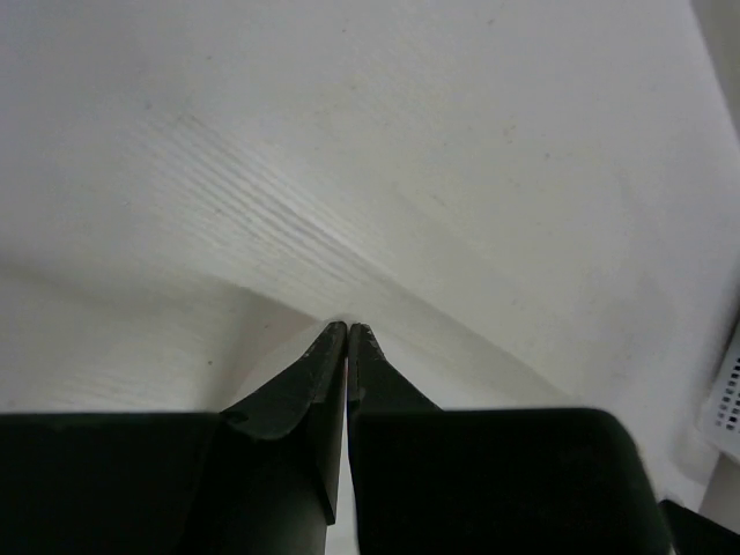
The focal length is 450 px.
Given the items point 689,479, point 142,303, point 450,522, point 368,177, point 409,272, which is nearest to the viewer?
point 450,522

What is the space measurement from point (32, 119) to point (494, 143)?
21.9 cm

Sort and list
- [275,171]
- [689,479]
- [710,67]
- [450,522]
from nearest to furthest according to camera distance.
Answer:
[450,522]
[275,171]
[710,67]
[689,479]

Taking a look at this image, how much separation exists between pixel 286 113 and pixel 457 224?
116 mm

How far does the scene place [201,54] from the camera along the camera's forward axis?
0.541 ft

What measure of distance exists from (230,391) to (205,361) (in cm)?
1.9

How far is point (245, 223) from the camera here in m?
0.187

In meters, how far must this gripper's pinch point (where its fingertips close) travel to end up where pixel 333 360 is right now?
0.040

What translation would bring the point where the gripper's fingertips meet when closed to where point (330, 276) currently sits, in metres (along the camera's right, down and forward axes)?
(-0.010, -0.020, 0.066)

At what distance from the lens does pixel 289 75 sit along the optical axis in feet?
0.608

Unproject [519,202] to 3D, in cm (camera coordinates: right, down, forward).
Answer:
(10.0, -5.1, 28.5)

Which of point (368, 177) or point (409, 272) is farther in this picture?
point (409, 272)

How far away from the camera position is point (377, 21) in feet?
0.667

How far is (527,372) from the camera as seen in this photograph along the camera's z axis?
0.326 metres

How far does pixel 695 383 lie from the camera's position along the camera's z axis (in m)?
0.535

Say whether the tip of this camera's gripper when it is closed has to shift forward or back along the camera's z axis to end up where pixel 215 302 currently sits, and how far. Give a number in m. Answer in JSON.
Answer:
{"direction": "forward", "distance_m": 0.036}

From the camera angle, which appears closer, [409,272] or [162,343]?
[162,343]

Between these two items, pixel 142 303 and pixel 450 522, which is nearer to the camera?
pixel 450 522

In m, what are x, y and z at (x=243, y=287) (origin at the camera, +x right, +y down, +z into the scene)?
(-0.050, 0.001, 0.191)

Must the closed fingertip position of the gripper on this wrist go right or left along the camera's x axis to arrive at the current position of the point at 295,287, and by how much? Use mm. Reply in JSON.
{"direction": "left", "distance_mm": 25}

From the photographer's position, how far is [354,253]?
220mm

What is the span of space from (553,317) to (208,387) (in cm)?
25.1

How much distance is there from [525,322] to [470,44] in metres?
0.180

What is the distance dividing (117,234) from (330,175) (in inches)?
3.59

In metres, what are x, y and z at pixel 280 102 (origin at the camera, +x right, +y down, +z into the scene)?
(-0.033, -0.075, 0.185)

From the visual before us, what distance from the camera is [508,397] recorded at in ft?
1.042

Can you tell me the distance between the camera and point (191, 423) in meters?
0.033
